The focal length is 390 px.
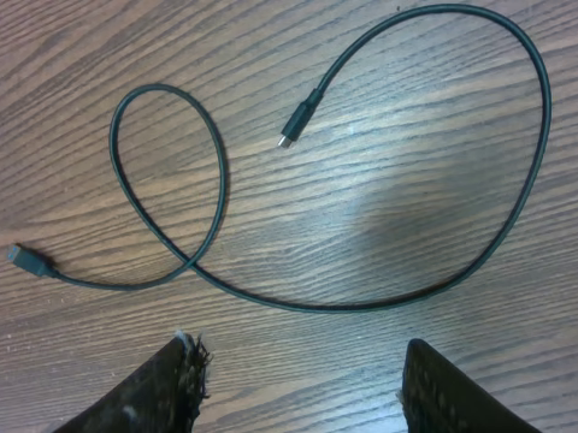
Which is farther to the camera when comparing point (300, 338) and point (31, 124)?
point (31, 124)

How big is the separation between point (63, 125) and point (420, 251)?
26.9 centimetres

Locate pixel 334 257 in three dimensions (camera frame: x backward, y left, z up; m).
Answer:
(-0.253, -0.030, -0.027)

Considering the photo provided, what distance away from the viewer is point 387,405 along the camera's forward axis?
25.7 centimetres

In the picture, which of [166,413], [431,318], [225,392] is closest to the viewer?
[166,413]

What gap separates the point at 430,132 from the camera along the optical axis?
228mm

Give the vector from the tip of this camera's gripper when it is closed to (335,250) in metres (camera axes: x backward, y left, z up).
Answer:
(-0.158, -0.026, 0.012)

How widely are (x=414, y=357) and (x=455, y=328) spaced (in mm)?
177

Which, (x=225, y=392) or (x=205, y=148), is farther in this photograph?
(x=225, y=392)

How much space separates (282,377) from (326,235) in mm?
107

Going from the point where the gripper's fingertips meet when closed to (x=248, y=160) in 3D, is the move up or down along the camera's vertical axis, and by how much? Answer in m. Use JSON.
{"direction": "up", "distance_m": 0.071}

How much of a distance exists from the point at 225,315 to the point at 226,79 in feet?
0.529

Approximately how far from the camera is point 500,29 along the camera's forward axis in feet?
0.693

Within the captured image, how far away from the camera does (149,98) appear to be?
0.895ft

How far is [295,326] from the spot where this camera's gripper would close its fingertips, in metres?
0.177

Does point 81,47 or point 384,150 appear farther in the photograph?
point 81,47

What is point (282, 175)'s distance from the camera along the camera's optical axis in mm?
255

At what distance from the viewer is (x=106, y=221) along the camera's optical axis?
295 millimetres

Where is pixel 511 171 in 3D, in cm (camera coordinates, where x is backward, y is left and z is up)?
(-21.9, -12.9, 2.6)

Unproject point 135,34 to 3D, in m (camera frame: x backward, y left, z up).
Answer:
(-0.269, 0.104, 0.124)

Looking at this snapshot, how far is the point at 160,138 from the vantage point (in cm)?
27.5

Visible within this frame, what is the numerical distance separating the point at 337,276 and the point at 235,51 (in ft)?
0.525

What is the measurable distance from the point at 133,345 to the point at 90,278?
0.061 m

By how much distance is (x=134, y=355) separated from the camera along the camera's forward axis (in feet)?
0.997

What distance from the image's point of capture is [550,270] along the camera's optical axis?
22.0cm

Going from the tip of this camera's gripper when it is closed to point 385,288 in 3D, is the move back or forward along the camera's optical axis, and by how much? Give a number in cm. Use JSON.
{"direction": "forward", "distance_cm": 15.2}

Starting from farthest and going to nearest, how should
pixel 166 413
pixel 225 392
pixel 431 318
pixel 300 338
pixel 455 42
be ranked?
pixel 225 392
pixel 300 338
pixel 431 318
pixel 455 42
pixel 166 413
